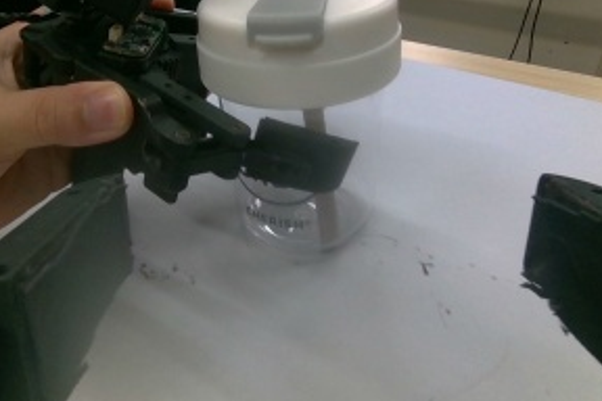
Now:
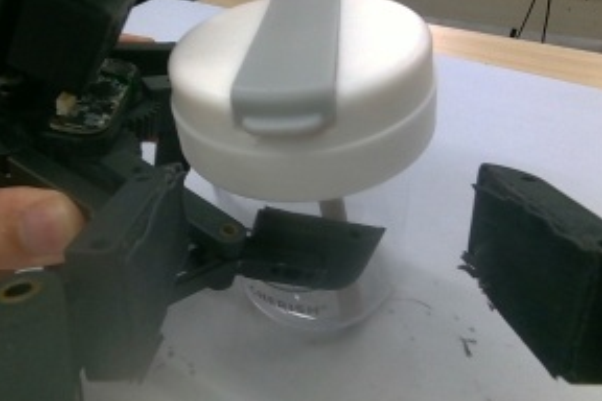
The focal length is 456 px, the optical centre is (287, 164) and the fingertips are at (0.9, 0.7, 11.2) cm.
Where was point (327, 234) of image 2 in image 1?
[311, 139]
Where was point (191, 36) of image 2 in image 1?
out of view
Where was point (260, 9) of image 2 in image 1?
out of view
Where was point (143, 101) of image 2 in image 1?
[169, 50]
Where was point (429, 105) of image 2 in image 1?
[395, 44]
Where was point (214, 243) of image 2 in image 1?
[226, 134]
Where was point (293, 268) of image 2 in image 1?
[285, 162]
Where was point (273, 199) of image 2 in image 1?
[271, 106]
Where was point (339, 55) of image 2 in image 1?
out of view
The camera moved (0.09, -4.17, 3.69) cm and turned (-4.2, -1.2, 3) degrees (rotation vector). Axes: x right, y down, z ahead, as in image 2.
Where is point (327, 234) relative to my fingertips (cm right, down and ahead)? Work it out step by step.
Same point in image 1: (311, 139)
Lens distortion: small
Without the rotation = (311, 139) rotated by (4.2, 1.2, -3) degrees = (319, 104)
Shift in y = 104 - 234 = -130 px
Pixels from centre = 104 - 164 = -60 px
Depth = (focal length · move down - pixels from centre · move ahead) / shift = (456 · (-4.17) - (-60) · 3.69) / (-130) = (-1901.52 - (-221.4)) / (-130) = -1680.12 / (-130) = 12.9 cm
Right of the camera = (x - centre x) · depth / focal length = (327 - 287) · 12.9 / 456 = 1.1 cm
Down from the camera = (y - centre y) · depth / focal length = (234 - 164) · 12.9 / 456 = 2.0 cm
Offset = (right, down, depth) - fingertips = (1.1, 2.0, 12.9) - (0.9, 0.7, 11.2) = (0.2, 1.3, 1.7) cm
Would closing now pinch that exact spot? maybe
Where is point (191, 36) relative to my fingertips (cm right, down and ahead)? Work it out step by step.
Same point in image 1: out of view, so can't triangulate
Depth by eye ≈ 14.4 cm
Right of the camera = (x - centre x) · depth / focal length = (191 - 287) · 14.4 / 456 = -3.0 cm
Down from the camera = (y - centre y) · depth / focal length = (36 - 164) · 14.4 / 456 = -4.0 cm
Offset = (right, down, depth) - fingertips = (-3.0, -4.0, 14.4) - (0.9, 0.7, 11.2) = (-3.9, -4.7, 3.2) cm
Would closing now pinch that exact spot? no
